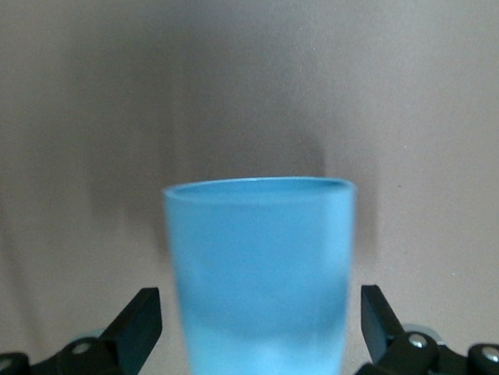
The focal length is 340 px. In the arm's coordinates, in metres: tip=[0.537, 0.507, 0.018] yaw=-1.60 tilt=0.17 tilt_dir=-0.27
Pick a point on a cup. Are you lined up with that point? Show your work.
Cup: at (260, 268)
Spot straight below the gripper: (261, 296)
Error right in the picture ≈ 0.000 m
Error up in the picture ≈ 0.019 m
Picture right, in the arm's axes = (cos(yaw), sin(yaw)) = (cos(-1.60), sin(-1.60)) = (-0.029, -1.000)
Picture up, in the arm's axes = (-sin(yaw), cos(yaw)) = (1.000, -0.029)
Move = error right · picture right + error up · picture up = 0.000 · (-0.029, -1.000) + 0.019 · (1.000, -0.029) = (0.019, -0.001) m
New position = tip + move = (0.537, 0.507) + (0.019, -0.001) = (0.556, 0.506) m
Distance to move = √(0.019² + (-0.001)²) = 0.019 m
Lined up (within 0.02 m)? 0.019 < 0.02, so yes
